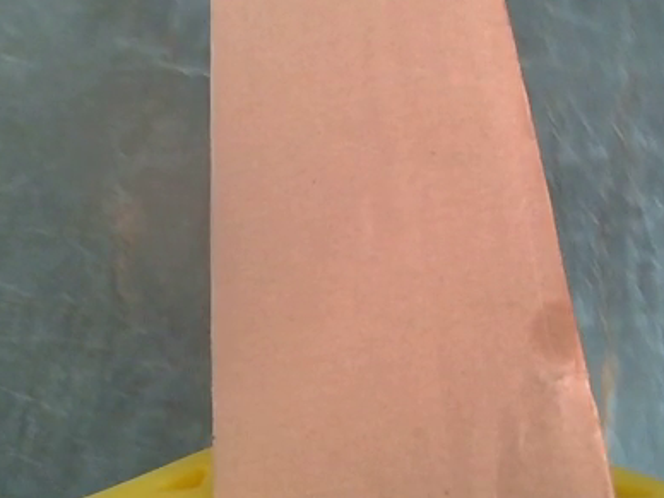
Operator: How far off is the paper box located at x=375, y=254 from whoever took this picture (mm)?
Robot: Approximately 75 mm.
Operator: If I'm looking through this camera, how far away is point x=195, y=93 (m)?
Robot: 0.252 m.
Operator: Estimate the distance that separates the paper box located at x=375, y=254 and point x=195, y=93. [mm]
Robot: That's roughly 194 mm.
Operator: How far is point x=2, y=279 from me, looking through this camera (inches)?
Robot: The depth is 9.2 in.
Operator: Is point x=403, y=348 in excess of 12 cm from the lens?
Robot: no
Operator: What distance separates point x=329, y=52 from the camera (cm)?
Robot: Its depth is about 8.5 cm.
